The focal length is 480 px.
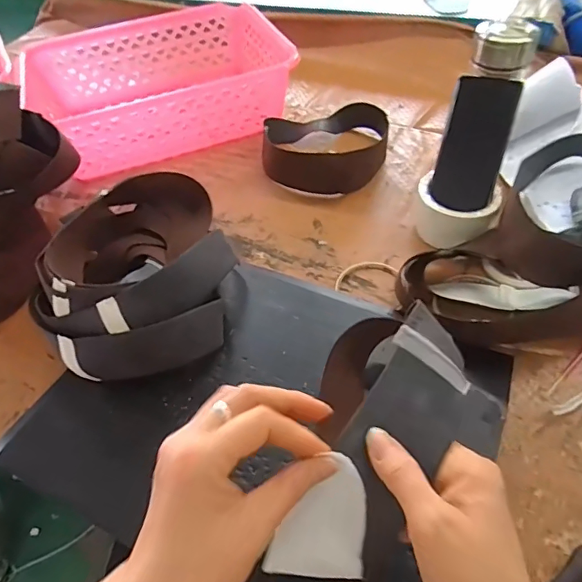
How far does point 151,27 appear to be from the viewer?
872 mm

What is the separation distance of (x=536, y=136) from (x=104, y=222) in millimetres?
607

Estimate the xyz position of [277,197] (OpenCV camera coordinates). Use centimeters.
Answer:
(-2.0, -13.7, 69.5)

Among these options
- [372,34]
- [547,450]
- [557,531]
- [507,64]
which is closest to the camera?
[557,531]

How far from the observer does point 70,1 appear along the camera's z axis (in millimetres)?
1212

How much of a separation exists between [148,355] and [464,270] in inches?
14.66

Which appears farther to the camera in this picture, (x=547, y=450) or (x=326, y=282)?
(x=326, y=282)

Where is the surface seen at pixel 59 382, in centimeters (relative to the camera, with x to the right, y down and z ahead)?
(-23.5, 9.3, 48.4)

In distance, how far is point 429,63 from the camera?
3.115ft

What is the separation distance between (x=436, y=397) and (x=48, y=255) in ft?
1.243

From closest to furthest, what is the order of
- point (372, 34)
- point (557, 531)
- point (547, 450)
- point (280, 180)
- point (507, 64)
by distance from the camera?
point (557, 531), point (547, 450), point (507, 64), point (280, 180), point (372, 34)

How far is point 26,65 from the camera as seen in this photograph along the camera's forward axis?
81.4cm

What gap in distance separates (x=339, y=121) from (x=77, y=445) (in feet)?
1.952

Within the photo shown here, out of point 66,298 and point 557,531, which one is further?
point 66,298

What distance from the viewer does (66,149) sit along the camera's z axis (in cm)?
59.7

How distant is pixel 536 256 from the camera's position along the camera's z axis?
1.637ft

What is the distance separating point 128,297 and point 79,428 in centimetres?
15.8

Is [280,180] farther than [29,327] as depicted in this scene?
Yes

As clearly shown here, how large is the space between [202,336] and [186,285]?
0.176 ft

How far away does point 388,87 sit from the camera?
1.004 meters

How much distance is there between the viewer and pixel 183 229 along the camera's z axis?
0.584 m

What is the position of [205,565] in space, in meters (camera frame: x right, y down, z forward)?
(-0.041, 0.133, 0.231)

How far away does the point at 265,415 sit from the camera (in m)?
0.257
